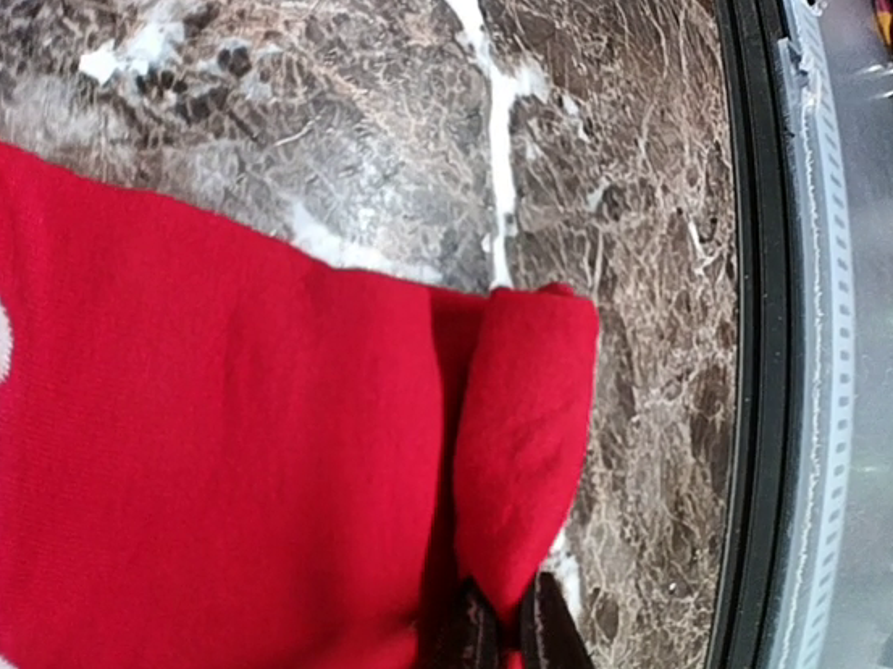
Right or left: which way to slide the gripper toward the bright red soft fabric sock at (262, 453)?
Left, as far as I can tell.
